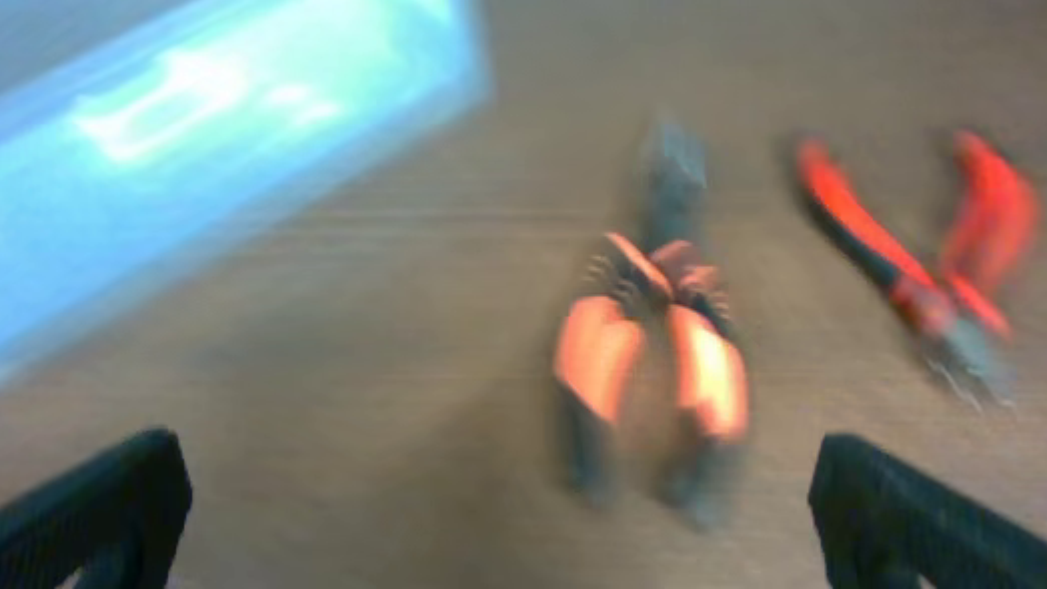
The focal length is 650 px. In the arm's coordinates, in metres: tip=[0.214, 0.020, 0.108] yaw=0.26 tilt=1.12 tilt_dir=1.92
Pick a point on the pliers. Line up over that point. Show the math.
Pliers: pixel (947, 307)
Going straight down, the gripper lands: below the picture
Offset right in the picture ≈ 0.129 m
Offset up in the picture ≈ 0.081 m
Picture right, in the arm's axes = (cos(yaw), sin(yaw)) = (cos(0.26), sin(0.26)) = (0.966, 0.257)
Picture up, in the arm's axes = (-sin(yaw), cos(yaw)) = (-0.257, 0.966)
Move = offset right · picture right + offset up · picture up = 0.129 · (0.966, 0.257) + 0.081 · (-0.257, 0.966) = (0.104, 0.111) m
New position = tip + move = (0.214, 0.020) + (0.104, 0.111) = (0.318, 0.131) m
Length of the move = √(0.104² + 0.111²) = 0.152 m
Lined up before the move (within 0.02 m)? 0.152 ≥ 0.02, so no
